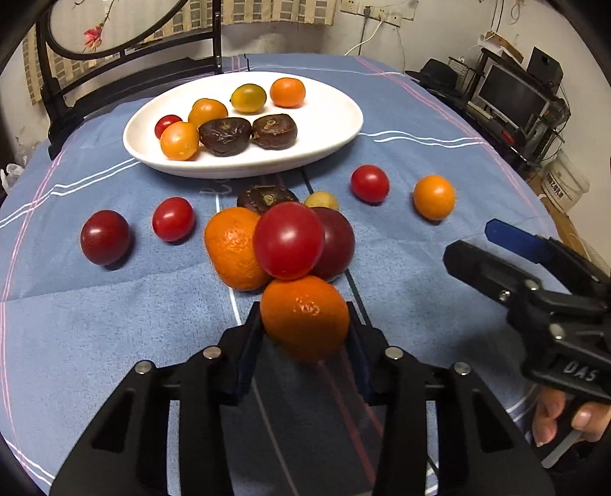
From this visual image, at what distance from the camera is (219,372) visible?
0.229 feet

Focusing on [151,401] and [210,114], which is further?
[210,114]

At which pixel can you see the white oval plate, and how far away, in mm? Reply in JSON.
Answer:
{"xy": [336, 126], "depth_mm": 227}

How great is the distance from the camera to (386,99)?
0.328 metres

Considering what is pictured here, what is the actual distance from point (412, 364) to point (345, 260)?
0.064m

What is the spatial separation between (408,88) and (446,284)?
0.462 metres

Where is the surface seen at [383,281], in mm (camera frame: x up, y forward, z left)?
(-19, 144, -52)

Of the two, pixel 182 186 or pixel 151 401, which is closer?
pixel 151 401

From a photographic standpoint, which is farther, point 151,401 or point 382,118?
point 382,118

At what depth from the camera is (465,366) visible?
0.063 m

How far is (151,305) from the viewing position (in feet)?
0.393

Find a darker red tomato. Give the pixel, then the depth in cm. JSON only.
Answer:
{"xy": [336, 244], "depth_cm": 11.5}

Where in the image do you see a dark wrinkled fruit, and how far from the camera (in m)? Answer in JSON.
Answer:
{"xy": [267, 197], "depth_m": 0.150}

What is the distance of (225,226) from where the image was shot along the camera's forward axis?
0.108 metres

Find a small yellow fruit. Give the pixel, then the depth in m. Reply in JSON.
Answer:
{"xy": [322, 199], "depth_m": 0.148}

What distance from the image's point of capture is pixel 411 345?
122mm

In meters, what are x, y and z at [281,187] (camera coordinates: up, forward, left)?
(0.043, 0.157, 0.014)

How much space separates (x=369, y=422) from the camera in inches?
3.79

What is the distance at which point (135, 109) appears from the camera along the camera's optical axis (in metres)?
0.265

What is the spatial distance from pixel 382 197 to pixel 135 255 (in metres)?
0.190

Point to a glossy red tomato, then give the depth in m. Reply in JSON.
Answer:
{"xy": [288, 240], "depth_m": 0.086}

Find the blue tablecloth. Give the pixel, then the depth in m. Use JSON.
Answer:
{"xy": [115, 324], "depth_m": 0.109}

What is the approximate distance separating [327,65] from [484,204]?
0.473 m
